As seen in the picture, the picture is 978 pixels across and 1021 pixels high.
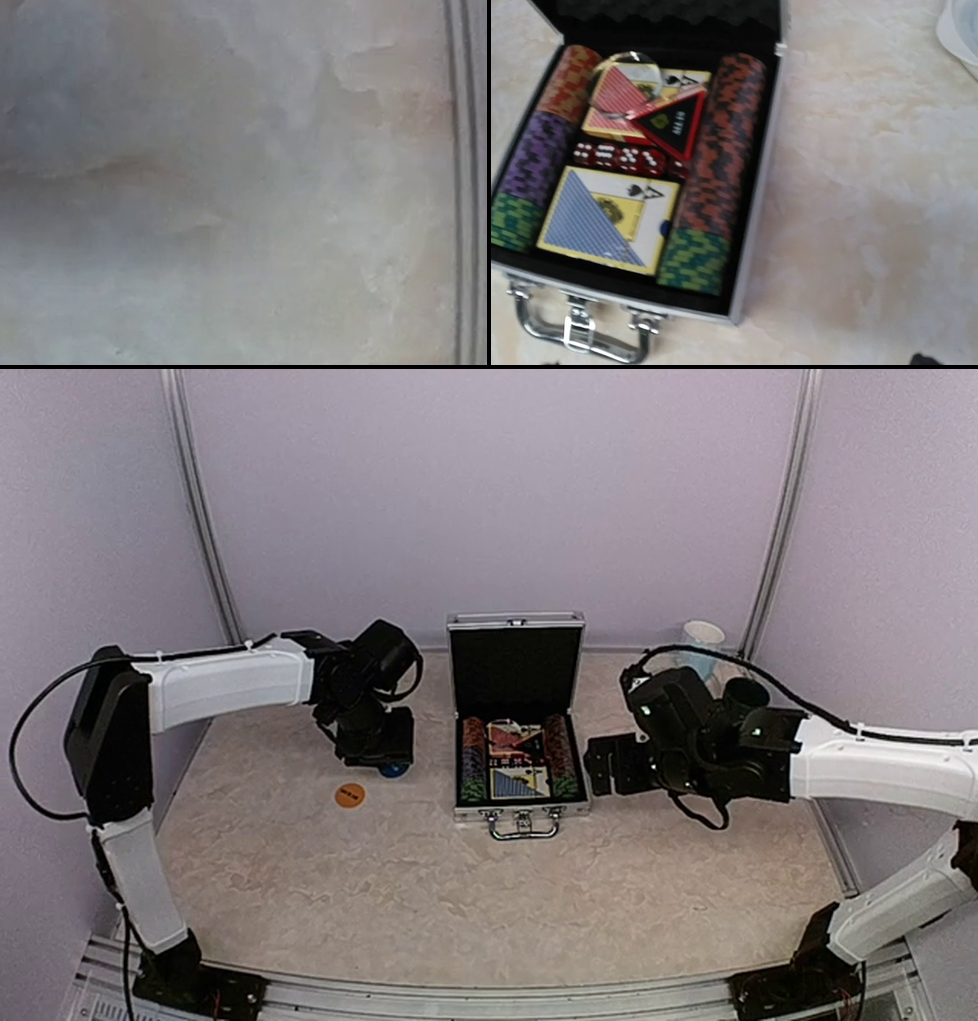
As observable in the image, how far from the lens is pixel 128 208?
0.555 feet

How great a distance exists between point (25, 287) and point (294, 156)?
0.08m

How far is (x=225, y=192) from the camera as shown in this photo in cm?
17.5

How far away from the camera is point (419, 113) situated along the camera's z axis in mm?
186

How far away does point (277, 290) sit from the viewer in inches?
7.05

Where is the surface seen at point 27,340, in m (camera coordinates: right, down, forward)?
(-0.056, 0.041, 0.165)

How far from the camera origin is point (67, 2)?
0.16 metres

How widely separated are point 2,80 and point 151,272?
62 millimetres

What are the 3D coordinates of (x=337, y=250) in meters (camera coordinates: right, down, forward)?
(0.026, 0.018, 0.183)

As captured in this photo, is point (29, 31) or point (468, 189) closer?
point (29, 31)

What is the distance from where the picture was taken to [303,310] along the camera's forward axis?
181mm

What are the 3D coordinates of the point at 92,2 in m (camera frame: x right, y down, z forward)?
(-0.038, -0.046, 0.165)

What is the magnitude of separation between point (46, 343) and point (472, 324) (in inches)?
4.71

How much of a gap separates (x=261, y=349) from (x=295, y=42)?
0.08 meters

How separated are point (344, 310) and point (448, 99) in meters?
0.07

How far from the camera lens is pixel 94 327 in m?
0.17

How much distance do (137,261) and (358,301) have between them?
63mm

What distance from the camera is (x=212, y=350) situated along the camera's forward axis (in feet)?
0.58

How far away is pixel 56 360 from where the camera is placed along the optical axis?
0.17 meters
